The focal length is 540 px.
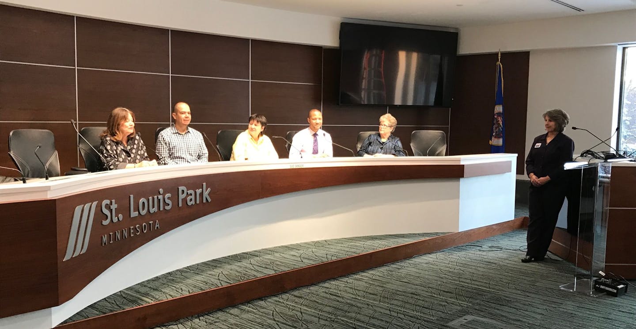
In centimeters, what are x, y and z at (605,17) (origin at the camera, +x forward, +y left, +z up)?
(720, -386, 197)

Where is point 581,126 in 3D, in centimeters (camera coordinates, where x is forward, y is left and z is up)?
(763, -375, 54)

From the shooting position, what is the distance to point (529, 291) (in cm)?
382

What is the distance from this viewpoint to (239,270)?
12.9 ft

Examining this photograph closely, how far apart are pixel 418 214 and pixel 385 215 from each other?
1.18ft

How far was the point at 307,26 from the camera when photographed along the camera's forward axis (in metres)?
7.65

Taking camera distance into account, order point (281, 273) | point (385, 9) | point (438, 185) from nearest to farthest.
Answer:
point (281, 273)
point (438, 185)
point (385, 9)

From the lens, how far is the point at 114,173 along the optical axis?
3135 millimetres

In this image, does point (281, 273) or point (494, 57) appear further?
point (494, 57)

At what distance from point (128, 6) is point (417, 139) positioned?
11.7 ft

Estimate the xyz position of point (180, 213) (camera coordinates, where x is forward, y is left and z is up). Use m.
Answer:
(3.67, 0.94, -0.33)

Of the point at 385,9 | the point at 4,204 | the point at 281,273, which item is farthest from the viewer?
the point at 385,9

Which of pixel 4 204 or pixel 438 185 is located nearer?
pixel 4 204

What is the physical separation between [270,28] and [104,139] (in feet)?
12.4

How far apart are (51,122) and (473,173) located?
4423 mm

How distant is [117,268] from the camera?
3.28 metres

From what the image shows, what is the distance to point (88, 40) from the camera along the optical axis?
5.91m

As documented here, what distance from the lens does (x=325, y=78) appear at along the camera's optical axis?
8164 millimetres

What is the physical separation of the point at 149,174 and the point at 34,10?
10.5 ft

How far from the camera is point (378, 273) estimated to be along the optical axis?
4.20m

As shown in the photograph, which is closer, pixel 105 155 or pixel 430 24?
pixel 105 155

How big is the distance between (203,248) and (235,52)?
3.81 metres

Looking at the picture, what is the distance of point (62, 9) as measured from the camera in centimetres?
550
